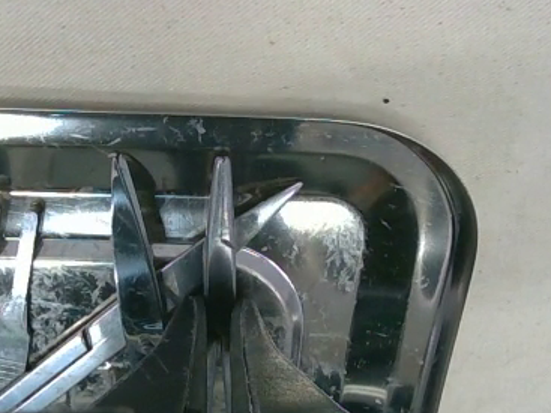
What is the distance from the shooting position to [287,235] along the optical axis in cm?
14.2

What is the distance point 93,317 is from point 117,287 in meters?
0.01

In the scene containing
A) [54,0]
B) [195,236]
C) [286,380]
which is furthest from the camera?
[195,236]

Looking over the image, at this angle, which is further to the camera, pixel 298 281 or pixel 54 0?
pixel 298 281

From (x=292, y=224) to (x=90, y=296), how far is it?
53mm

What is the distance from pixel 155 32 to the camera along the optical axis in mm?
120

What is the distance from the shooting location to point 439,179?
0.445ft

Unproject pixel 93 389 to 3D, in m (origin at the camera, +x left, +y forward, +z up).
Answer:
(0.049, 0.152, -0.049)

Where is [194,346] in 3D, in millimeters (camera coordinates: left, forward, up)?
(15, 106, -26)

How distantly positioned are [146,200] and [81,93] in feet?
0.09

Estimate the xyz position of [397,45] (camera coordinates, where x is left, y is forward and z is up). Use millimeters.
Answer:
(-25, 128, 33)

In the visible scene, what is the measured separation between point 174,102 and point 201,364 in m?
0.06

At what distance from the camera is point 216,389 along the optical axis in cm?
13.8

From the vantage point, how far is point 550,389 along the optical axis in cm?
17.0

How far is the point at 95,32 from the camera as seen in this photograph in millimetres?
118

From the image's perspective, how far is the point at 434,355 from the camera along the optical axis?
0.511 ft

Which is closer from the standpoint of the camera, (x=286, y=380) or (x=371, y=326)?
(x=286, y=380)

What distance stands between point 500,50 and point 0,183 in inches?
4.45

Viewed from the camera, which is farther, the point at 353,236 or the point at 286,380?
the point at 353,236

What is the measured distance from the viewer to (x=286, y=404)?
0.264 feet

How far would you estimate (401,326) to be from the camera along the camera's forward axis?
0.15 metres

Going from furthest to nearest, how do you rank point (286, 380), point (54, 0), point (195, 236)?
point (195, 236) > point (54, 0) > point (286, 380)
